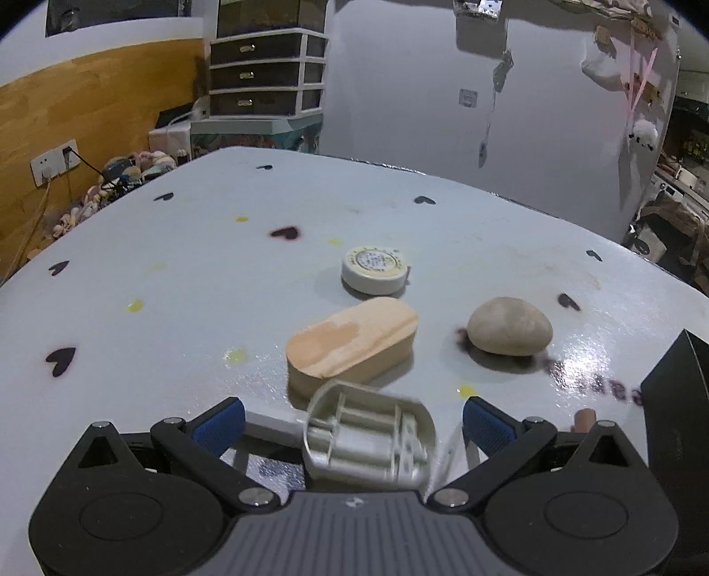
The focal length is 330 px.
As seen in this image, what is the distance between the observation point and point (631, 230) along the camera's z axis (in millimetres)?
804

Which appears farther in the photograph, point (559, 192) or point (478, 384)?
point (559, 192)

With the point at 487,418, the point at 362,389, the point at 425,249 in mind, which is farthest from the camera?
the point at 425,249

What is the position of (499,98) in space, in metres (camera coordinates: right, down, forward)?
(0.438, -0.677, 0.753)

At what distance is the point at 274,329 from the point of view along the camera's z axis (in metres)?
0.225

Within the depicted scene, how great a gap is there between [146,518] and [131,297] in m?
0.248

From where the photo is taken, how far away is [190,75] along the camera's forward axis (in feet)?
2.920

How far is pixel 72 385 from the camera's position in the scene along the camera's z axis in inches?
6.58

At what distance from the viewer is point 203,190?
0.396 metres

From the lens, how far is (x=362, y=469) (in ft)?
0.447

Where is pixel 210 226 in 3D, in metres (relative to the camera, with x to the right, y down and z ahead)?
(-0.154, -0.105, 0.324)

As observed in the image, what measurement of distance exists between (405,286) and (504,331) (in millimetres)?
94

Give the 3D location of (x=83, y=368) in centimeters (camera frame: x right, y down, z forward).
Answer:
(-19.4, 3.2, 17.8)

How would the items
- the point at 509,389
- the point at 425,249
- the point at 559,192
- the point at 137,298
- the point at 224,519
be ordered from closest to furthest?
the point at 224,519 → the point at 509,389 → the point at 137,298 → the point at 425,249 → the point at 559,192

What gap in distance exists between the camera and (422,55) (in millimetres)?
743

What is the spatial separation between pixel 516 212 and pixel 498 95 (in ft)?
2.097

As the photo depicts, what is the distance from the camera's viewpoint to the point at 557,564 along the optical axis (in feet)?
0.118

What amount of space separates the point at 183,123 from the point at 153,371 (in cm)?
108.3

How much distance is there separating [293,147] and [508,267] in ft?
2.720

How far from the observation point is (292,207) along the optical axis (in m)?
0.365

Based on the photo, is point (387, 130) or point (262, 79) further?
point (387, 130)

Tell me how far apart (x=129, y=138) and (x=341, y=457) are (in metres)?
1.197

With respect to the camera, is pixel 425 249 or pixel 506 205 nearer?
pixel 425 249
